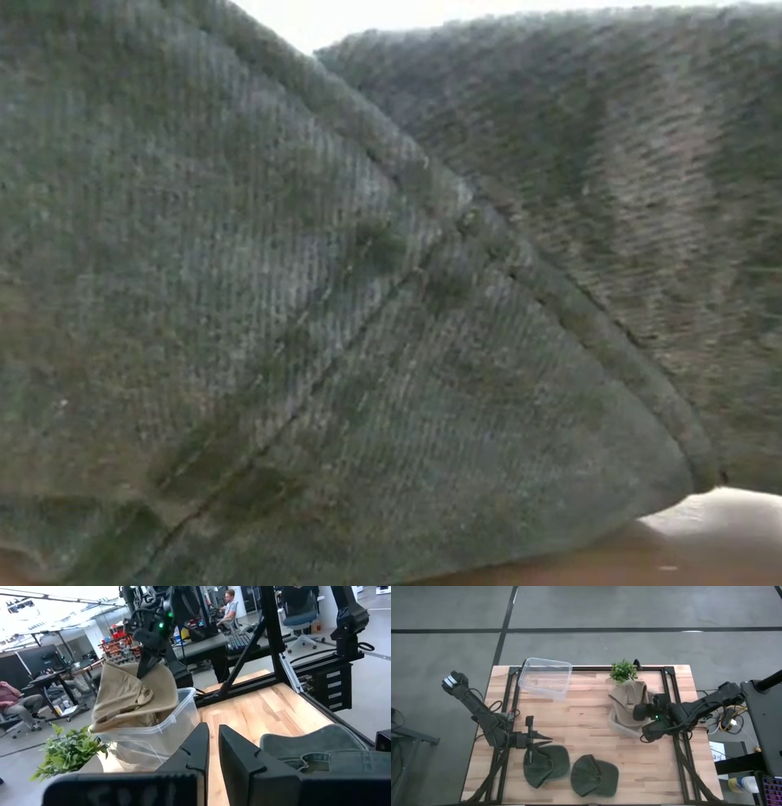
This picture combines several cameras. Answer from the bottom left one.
In the left-right direction, how far is the tub at x=180, y=726 from the fingers in centimetres? Leave out the unit. Positive means left.
+5.4
In the left-right direction, how far is the tan hat at x=131, y=696 from the fingers in centimetres? Leave out the unit. Count left as positive.
+17.1
How much more must the gripper move forward for its fingers to be level with the tub at x=180, y=726 in centimetres? Leave out the unit.
34.9
Along the approach direction, how far is the tan hat at x=131, y=696 past the fingertips in centimetres? Leave out the unit.
36.0
